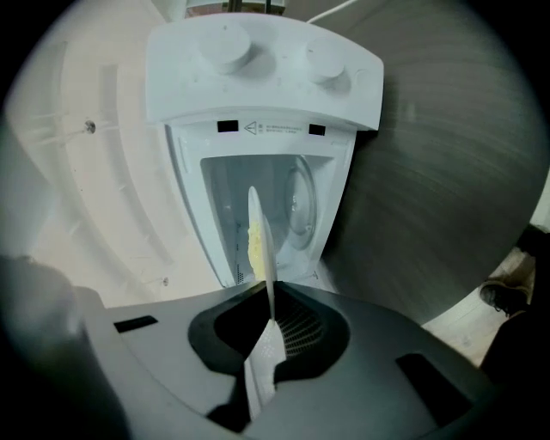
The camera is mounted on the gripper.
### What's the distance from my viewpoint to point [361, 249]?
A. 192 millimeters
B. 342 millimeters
A

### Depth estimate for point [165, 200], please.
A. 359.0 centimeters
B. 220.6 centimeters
A

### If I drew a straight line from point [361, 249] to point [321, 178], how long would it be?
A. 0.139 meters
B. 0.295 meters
A

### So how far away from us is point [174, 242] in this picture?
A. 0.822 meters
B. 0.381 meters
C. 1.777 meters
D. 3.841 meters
D

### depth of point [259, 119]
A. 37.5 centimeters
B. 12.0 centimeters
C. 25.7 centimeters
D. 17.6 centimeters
B

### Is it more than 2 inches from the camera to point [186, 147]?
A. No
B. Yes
B

